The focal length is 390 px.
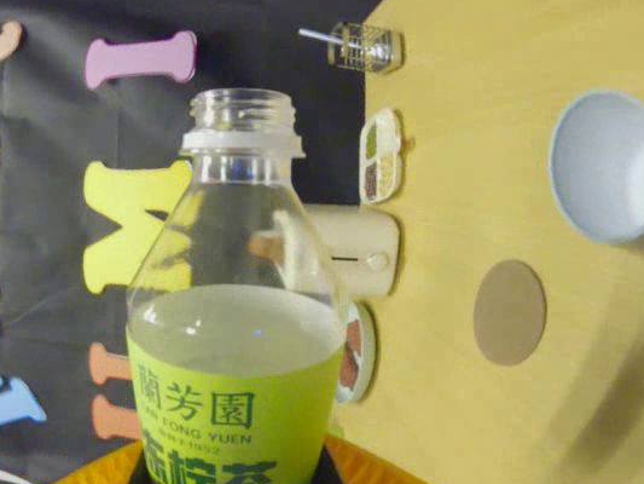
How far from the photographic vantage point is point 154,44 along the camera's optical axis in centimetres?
76.5

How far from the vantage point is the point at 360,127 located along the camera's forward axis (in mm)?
850

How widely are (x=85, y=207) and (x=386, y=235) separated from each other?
70.2 centimetres

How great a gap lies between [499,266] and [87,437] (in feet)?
3.68

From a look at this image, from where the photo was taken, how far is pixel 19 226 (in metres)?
0.77

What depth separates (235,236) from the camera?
9.0 centimetres

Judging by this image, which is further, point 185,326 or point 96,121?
point 96,121

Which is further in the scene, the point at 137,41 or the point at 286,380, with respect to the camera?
the point at 137,41

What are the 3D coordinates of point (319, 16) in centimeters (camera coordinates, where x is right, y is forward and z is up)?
(3.5, 80.2, 63.5)

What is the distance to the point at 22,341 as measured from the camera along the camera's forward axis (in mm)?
800

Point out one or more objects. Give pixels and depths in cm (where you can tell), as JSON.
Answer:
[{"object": "uncapped bottle", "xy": [235, 370], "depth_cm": 8.0}, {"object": "cream-coloured box", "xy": [358, 249], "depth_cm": 53.7}, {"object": "round brown coaster", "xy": [509, 311], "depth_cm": 35.9}, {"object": "pale mug-style cup", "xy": [611, 165]}, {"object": "small clear glass jar", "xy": [364, 45]}, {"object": "little divided tray", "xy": [379, 156], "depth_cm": 67.6}]

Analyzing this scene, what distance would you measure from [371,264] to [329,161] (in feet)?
1.28

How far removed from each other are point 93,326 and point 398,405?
2.466 ft

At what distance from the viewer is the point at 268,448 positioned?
86 millimetres

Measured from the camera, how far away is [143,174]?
2.695 ft

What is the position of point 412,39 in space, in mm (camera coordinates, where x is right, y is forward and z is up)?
(178, 570, 398)

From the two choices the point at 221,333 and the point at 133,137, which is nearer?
the point at 221,333

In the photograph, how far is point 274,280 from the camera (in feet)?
0.29
